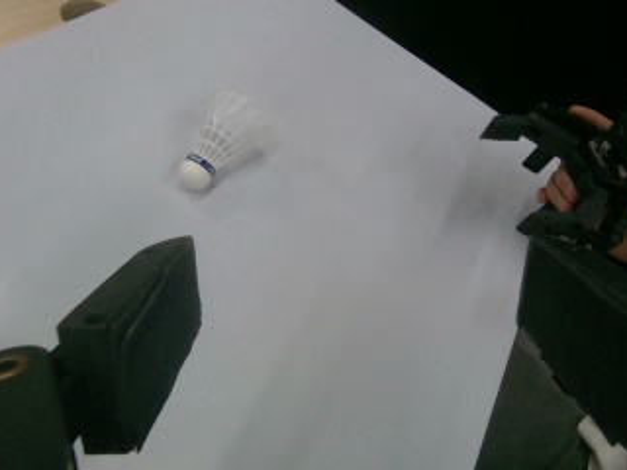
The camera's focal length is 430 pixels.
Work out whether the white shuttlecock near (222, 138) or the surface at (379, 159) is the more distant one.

The surface at (379, 159).

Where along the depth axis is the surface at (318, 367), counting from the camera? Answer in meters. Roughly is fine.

0.31 m.

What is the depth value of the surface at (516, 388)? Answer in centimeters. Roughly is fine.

49 cm.

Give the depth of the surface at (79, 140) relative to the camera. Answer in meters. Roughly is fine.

0.33 m.

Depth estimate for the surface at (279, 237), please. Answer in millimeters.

351 mm.

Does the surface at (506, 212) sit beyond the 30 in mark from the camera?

Nope.

